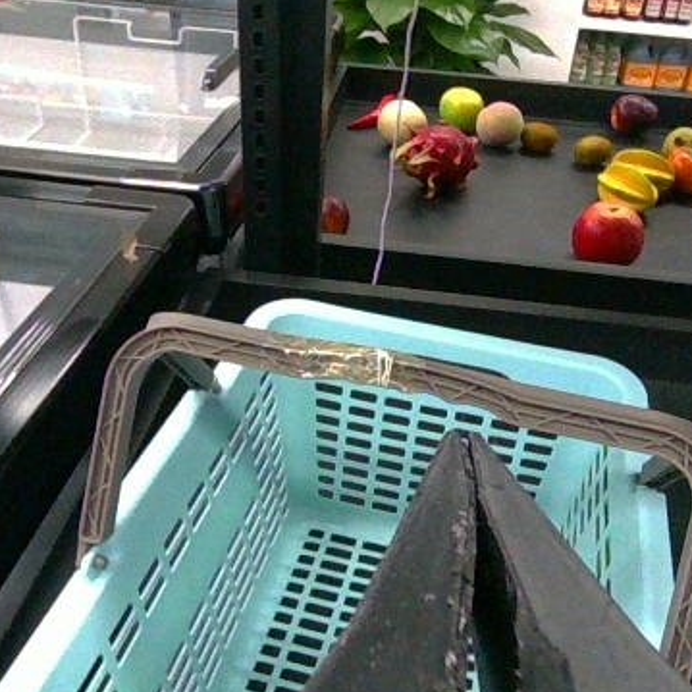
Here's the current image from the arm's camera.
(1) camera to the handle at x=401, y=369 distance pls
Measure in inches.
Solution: 13.0 inches
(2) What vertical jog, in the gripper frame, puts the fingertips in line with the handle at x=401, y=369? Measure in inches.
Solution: 4.6 inches down
